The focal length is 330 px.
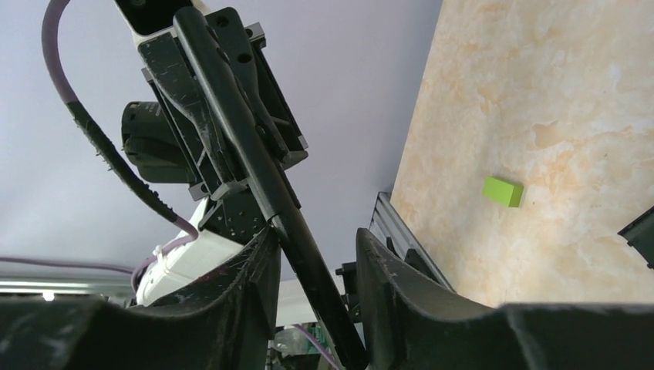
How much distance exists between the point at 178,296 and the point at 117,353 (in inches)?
1.65

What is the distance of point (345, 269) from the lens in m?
0.49

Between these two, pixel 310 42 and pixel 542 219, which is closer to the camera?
pixel 542 219

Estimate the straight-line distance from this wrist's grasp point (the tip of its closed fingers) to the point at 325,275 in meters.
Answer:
0.03

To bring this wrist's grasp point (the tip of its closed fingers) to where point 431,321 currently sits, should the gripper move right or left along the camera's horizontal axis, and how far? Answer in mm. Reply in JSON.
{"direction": "right", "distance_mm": 19}

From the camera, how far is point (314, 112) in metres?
0.69

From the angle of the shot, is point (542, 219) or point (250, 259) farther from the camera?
point (542, 219)

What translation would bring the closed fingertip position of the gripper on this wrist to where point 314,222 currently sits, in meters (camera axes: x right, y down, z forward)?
(-0.027, 0.063, 0.645)

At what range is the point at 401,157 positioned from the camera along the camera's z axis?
2.493 feet

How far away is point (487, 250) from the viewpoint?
0.42 metres

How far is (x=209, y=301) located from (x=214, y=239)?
0.29 m

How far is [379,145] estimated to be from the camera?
2.425 ft

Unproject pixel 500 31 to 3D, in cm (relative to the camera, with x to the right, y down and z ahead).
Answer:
(22.6, -20.3, 43.2)

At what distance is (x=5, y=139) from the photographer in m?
0.61

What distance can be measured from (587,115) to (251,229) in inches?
13.18

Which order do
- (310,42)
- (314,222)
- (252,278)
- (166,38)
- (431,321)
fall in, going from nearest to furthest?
(431,321), (252,278), (166,38), (310,42), (314,222)

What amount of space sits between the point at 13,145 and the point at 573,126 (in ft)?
2.88

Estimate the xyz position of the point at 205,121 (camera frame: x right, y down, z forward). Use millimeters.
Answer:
(-54, -29, 147)

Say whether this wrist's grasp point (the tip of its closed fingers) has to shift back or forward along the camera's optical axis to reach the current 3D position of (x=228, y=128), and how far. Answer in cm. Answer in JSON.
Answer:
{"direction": "back", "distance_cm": 2.5}

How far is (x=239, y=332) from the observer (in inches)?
2.80

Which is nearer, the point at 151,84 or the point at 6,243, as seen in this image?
the point at 151,84

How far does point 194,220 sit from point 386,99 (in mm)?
485

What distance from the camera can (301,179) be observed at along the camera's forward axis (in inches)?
29.29

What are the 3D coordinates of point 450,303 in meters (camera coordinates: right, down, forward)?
(0.026, 0.024, 0.069)

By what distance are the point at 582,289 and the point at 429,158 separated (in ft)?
1.06

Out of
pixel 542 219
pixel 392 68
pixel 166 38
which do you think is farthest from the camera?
pixel 392 68

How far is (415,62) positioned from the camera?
2.206ft
